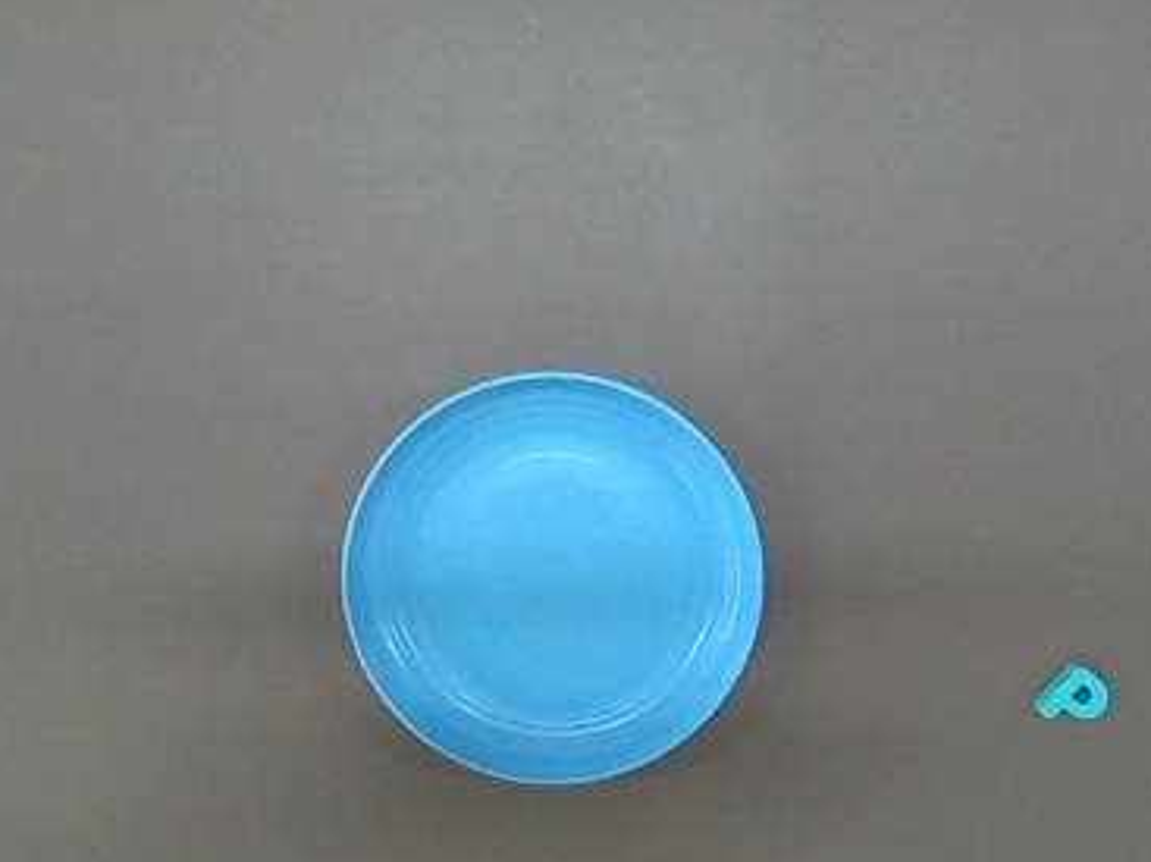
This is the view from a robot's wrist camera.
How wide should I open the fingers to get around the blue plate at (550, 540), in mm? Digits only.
197
